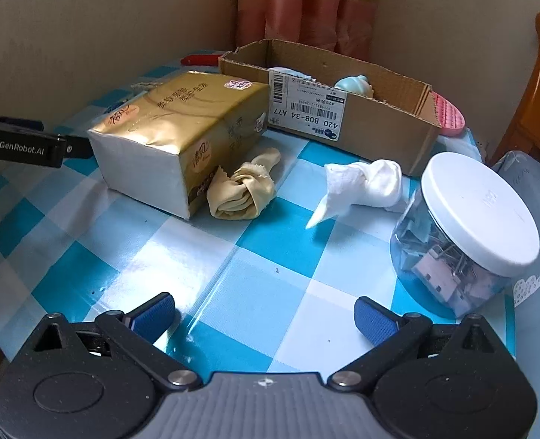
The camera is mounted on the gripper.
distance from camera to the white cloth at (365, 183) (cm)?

20.0 cm

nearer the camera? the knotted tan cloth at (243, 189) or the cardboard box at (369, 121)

the knotted tan cloth

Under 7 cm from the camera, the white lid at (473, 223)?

nope

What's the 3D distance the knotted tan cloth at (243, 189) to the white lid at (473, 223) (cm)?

14.4 cm

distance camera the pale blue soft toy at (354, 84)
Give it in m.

0.294 m

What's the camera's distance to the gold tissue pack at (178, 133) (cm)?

16.4 cm

